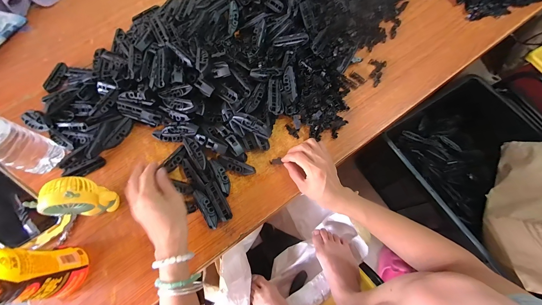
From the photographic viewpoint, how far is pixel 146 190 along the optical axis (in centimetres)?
32.8

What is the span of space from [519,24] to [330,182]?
53.0 centimetres

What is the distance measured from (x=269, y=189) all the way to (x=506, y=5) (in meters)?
0.652

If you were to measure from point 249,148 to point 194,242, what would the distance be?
0.182 meters

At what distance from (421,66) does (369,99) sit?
0.136 m

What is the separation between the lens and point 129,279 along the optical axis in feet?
1.260

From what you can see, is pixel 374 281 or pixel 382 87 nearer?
pixel 382 87

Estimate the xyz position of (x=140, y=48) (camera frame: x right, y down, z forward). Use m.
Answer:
(-0.240, -0.190, 0.443)

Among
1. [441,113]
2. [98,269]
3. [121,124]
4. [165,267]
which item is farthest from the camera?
[441,113]

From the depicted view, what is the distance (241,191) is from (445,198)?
0.687 m

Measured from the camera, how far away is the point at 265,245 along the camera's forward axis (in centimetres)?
90.3

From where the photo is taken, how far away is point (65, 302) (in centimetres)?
37.1

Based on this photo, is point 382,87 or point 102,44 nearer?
point 382,87

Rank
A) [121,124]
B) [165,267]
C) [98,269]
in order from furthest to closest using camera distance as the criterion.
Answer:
1. [121,124]
2. [98,269]
3. [165,267]

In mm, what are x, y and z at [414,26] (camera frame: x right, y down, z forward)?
(314, -274, 527)

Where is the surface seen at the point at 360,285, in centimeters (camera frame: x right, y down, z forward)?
(19.3, 28.7, 51.9)

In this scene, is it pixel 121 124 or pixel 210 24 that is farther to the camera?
pixel 210 24

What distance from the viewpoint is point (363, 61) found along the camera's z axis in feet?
1.655

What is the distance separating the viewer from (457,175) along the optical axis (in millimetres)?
783

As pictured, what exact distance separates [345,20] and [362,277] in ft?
1.814

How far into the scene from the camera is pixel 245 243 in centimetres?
65.9

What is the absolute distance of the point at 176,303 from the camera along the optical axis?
316 mm

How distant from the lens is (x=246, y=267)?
574mm
